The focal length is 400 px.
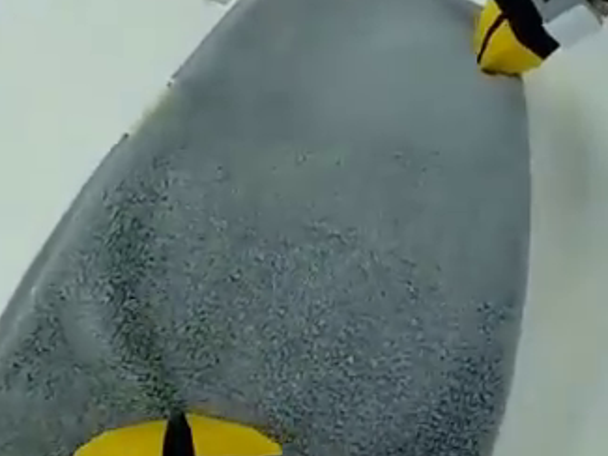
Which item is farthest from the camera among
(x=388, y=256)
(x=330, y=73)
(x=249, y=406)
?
(x=330, y=73)

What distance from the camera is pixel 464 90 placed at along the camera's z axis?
18.6 centimetres

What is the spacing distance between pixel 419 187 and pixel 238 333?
89mm

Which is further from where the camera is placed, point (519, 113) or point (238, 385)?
point (519, 113)

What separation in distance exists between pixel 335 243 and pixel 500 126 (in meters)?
0.115

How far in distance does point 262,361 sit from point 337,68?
0.133 m

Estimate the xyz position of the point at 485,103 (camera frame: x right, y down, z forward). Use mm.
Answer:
(98, -63, 185)

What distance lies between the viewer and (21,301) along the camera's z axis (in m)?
0.112

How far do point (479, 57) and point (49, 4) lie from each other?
11.46 inches

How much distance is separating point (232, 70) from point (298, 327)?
0.116 metres

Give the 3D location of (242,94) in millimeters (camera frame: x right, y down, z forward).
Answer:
(-24, -57, 162)

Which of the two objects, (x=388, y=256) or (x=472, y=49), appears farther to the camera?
(x=472, y=49)

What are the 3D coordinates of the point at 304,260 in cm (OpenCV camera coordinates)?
(0.0, 1.1, 13.2)

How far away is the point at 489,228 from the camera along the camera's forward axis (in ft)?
0.495

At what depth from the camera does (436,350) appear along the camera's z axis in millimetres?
126

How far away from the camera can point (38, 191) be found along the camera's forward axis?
0.143 meters

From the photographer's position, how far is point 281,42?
0.593ft

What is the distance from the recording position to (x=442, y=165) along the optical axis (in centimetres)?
16.0

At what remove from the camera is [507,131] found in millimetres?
178

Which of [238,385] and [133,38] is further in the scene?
[133,38]

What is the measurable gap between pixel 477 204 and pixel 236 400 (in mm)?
119

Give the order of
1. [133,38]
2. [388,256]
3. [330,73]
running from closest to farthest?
1. [388,256]
2. [330,73]
3. [133,38]

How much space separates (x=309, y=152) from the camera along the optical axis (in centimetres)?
15.2
